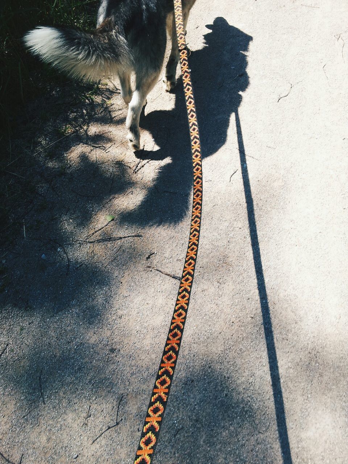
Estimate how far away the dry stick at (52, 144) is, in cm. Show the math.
Endpoints: (33, 156), (72, 132)
Real size ≈ 48.7 cm
Apparent size = √((72 - 33)² + (156 - 132)²) = 46 px
Focal length ≈ 330 px
Depth = focal length · real size / apparent size = 330 · 48.7 / 46 = 349.4 cm
